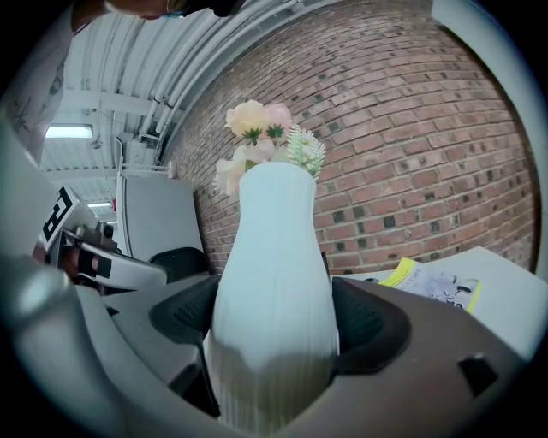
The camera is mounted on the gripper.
**Compute the norm of the vector from the spot at pixel column 345, row 171 to the vase @ column 271, row 291. Use centimetres. Round it. Number only.**
50

**Compute the norm of the vector from the spot at pixel column 200, row 227 to the spot at pixel column 349, row 273. Use centimetres. Round it. Number only.**
111

**Compute the norm of the vector from the spot at pixel column 162, row 234 to the spot at pixel column 180, row 242. Use centimetres. Round it. Number only.**
13

